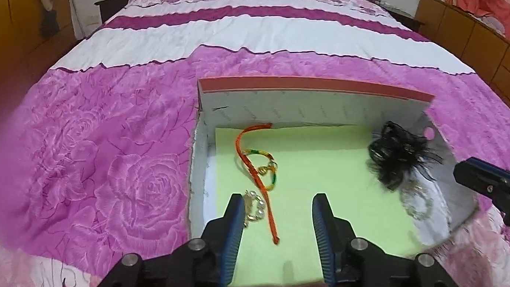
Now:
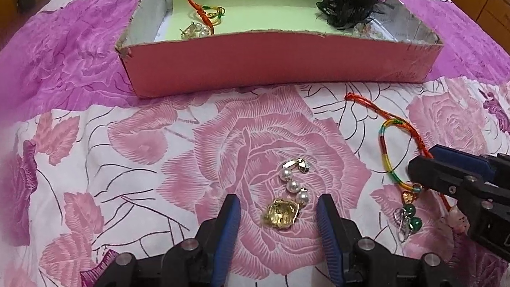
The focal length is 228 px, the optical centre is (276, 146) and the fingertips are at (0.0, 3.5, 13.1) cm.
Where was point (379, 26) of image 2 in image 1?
[425, 178]
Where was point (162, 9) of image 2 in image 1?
[205, 147]
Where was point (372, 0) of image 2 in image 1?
[421, 145]
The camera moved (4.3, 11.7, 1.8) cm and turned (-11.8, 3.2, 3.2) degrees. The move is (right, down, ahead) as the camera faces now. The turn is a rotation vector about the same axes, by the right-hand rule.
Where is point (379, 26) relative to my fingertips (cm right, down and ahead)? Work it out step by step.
Same point in image 1: (425, 178)
Lens distortion: too large to triangulate
Depth by eye ≈ 24.7 cm
Right of the camera ≈ 13.4 cm
Down from the camera ≈ -15.7 cm
From the fingertips = (right, down, depth) − fingertips = (13.4, -15.7, 24.7) − (0.0, 3.5, 13.1) = (13.4, -19.2, 11.6) cm
Would the fingertips close on that exact spot? no
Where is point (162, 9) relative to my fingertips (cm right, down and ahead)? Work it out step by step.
Same point in image 1: (205, 147)
Lens distortion: too large to triangulate
Depth by eye ≈ 19.7 cm
Right of the camera ≈ -12.8 cm
Down from the camera ≈ -15.3 cm
From the fingertips = (right, down, depth) − fingertips = (-12.8, -15.3, 19.7) − (0.0, 3.5, 13.1) = (-12.8, -18.8, 6.6) cm
Would the fingertips close on that exact spot? no
